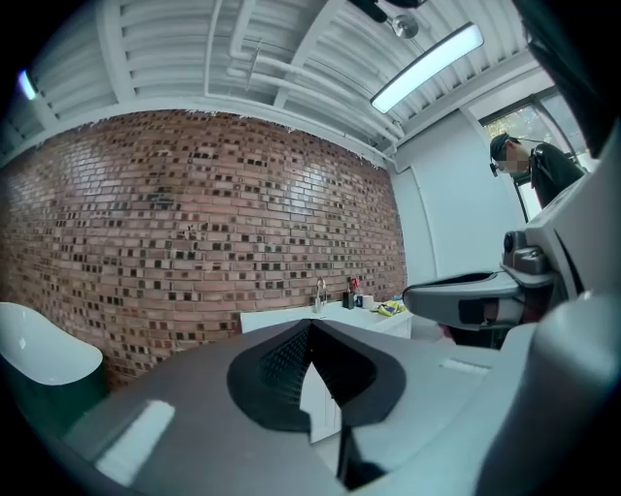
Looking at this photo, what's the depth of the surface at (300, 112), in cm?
140.6
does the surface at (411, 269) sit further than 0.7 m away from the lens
yep
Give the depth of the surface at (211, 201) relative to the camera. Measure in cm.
81.6
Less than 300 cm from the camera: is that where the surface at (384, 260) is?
yep
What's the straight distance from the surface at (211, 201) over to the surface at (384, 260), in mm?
1648
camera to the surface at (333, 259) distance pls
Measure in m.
1.167
